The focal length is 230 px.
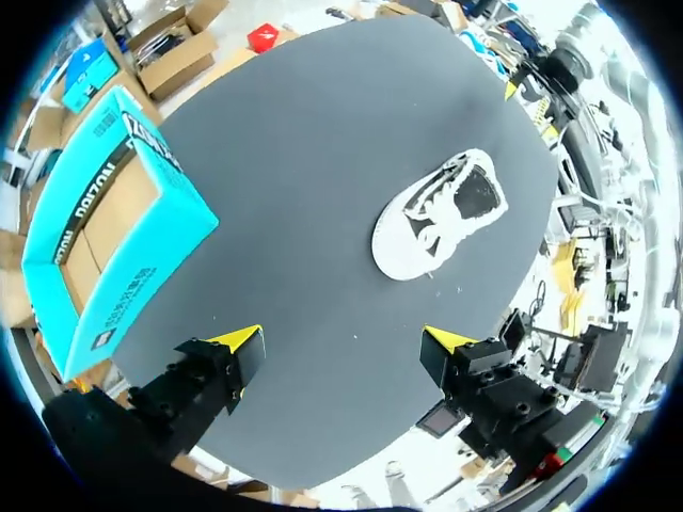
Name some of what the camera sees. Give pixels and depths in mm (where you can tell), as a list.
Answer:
- shoe [438, 213]: 243 mm
- box [118, 236]

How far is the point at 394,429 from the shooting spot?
0.30m

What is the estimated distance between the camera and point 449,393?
0.219 ft

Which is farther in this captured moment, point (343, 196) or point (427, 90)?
point (427, 90)

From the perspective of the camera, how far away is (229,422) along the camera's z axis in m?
0.25

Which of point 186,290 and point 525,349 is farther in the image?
point 525,349

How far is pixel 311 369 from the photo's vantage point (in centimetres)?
28.0

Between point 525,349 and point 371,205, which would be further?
point 525,349

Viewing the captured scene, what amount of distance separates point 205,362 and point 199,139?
328 millimetres

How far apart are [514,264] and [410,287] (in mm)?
266

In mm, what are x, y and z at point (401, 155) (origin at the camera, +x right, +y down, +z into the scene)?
(89, -147, 318)

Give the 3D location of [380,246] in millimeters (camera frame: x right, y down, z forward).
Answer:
(46, -5, 280)

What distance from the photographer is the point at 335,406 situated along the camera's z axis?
0.28 metres

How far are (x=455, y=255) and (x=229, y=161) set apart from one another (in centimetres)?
36.6

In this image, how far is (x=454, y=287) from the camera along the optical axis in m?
0.33

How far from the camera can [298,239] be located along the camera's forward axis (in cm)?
28.3

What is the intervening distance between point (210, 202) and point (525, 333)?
150.1 centimetres

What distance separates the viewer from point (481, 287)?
1.131 ft
